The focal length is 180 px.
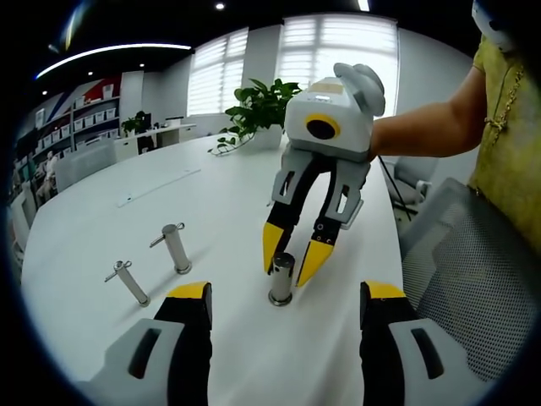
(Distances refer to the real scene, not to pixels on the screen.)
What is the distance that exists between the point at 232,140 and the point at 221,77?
3.051 meters

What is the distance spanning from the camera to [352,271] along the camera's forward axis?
21.9cm

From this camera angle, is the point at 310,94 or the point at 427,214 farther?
the point at 427,214

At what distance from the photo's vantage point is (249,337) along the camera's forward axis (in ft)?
0.445

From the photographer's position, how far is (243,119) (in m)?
0.746

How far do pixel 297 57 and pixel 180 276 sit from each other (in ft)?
9.320

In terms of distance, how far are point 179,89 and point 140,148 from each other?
1.720 m

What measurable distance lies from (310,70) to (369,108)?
2583mm

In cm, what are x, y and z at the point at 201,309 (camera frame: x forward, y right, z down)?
(7.0, -4.0, 5.1)

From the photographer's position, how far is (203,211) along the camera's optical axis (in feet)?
1.045

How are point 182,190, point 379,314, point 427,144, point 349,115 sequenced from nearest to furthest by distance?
point 379,314 → point 349,115 → point 427,144 → point 182,190

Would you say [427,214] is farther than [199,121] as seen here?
No

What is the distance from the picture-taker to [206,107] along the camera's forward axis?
117.64 inches

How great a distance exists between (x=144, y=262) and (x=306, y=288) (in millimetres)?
225

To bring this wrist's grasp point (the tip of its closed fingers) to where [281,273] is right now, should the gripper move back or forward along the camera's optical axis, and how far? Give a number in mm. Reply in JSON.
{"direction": "forward", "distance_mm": 34}

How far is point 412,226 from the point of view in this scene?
275 mm

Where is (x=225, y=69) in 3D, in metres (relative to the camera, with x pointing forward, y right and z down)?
(2.479, -1.072, -2.542)

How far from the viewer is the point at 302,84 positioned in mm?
2070

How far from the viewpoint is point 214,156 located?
2.192ft

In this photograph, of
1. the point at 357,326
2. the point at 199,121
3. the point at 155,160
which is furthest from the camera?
the point at 199,121

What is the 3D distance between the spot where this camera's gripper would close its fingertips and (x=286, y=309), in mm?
74

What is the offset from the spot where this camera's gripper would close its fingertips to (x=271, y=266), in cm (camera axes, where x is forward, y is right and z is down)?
(4.9, -1.4, -0.1)

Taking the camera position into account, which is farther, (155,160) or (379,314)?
(155,160)

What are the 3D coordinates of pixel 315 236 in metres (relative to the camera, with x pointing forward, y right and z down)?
(0.151, 0.028, 0.026)

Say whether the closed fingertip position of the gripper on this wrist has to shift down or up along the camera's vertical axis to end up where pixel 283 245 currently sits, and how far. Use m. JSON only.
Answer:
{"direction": "up", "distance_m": 0.021}

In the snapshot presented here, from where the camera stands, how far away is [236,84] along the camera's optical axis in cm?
253.0

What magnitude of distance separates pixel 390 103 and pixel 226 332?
2.533 metres
